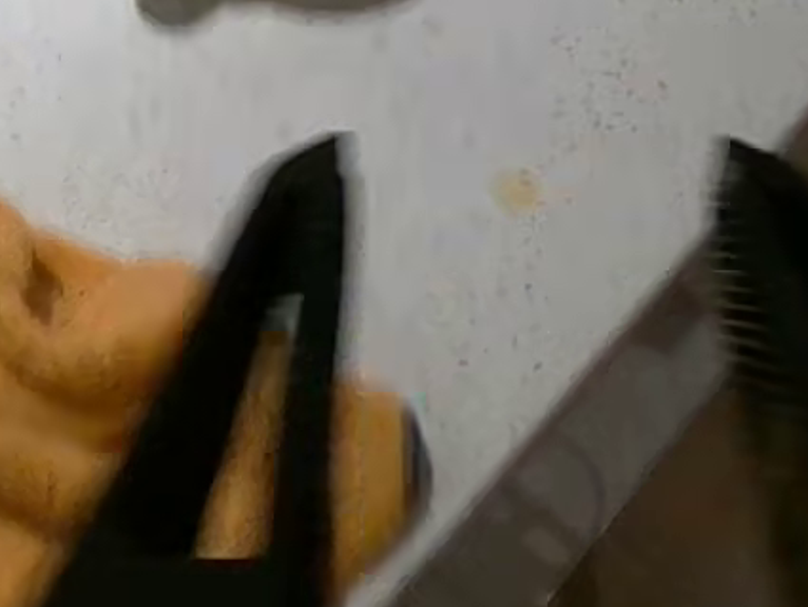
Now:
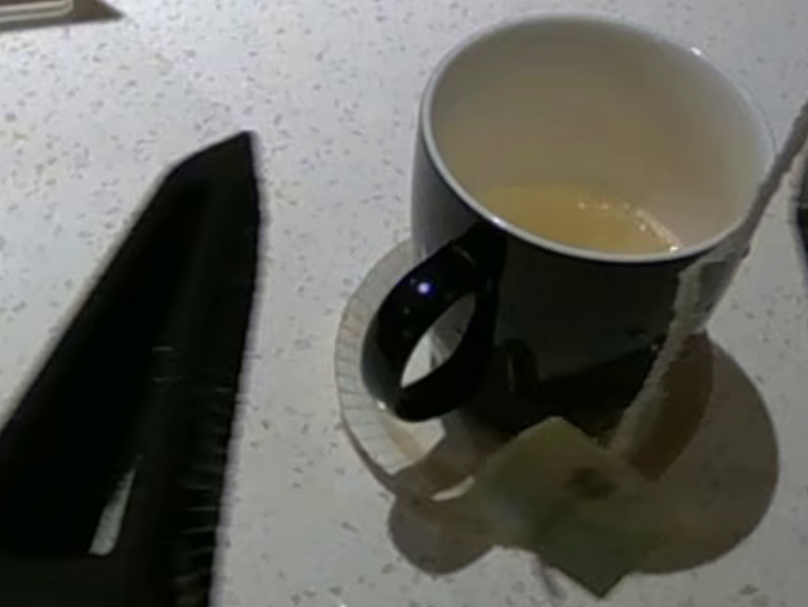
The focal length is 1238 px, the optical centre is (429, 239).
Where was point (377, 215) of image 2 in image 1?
out of view
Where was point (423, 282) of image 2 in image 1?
out of view
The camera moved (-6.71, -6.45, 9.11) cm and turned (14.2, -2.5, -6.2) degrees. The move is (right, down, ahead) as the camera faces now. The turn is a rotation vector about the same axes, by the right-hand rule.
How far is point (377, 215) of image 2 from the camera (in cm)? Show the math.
Same point in image 1: out of view, so can't triangulate
Estimated depth ≈ 42.2 cm
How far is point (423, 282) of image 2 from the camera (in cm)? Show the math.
Same point in image 1: out of view, so can't triangulate
Estimated depth ≈ 29.6 cm
